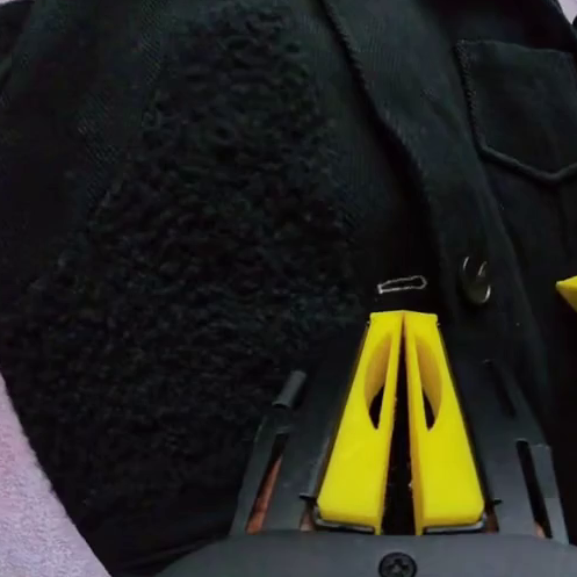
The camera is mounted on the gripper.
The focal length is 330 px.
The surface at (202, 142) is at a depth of 15.9 centimetres.
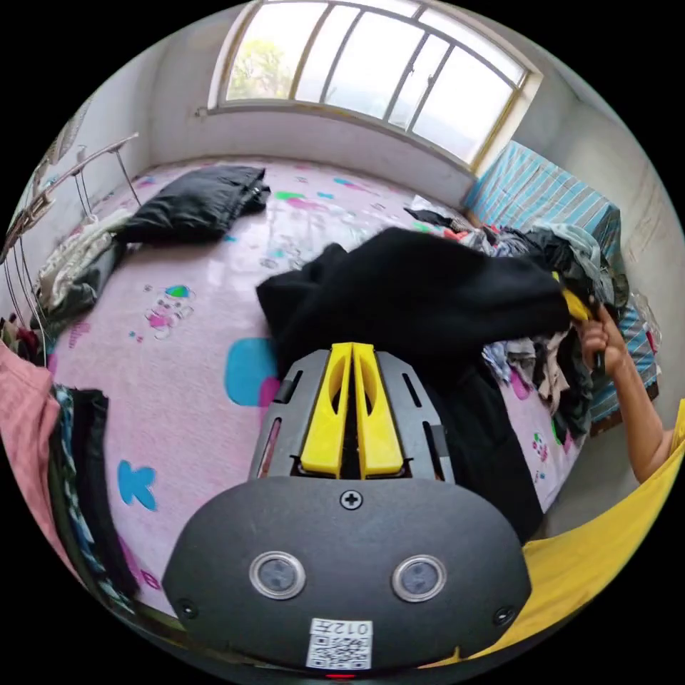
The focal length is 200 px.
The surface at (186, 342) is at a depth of 26.4 centimetres.
